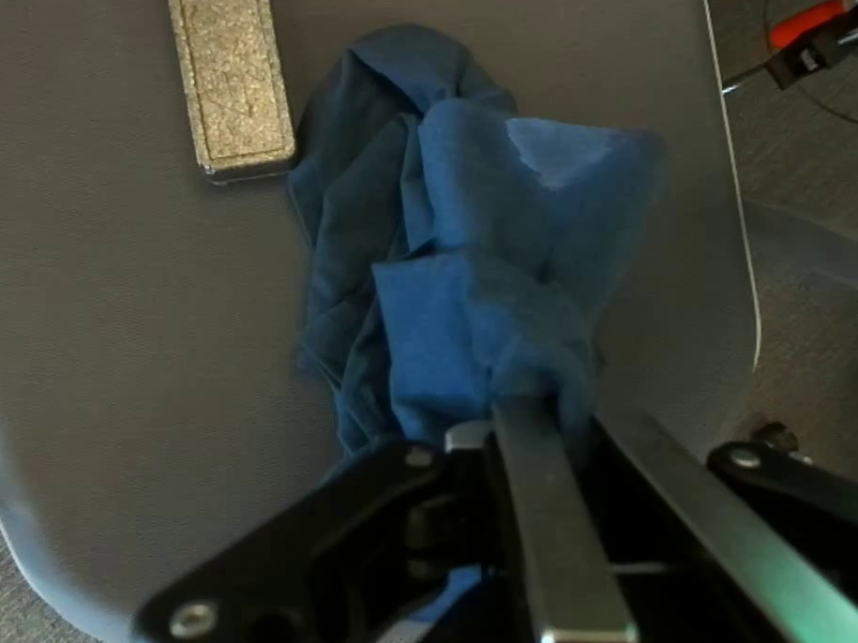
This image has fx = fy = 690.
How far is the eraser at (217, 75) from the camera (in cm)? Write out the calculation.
Physical size ~ 4.9 cm
Edge pixels: (182, 82), (280, 64)
Size in the image = sqrt((280 - 182)**2 + (82 - 64)**2) = 100 px
Distance from the camera = focal length * physical size / size in the image = 690 * 4.9 / 100 = 33.8 cm
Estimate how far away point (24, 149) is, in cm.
34.8
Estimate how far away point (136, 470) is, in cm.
37.0
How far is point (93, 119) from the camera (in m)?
0.354
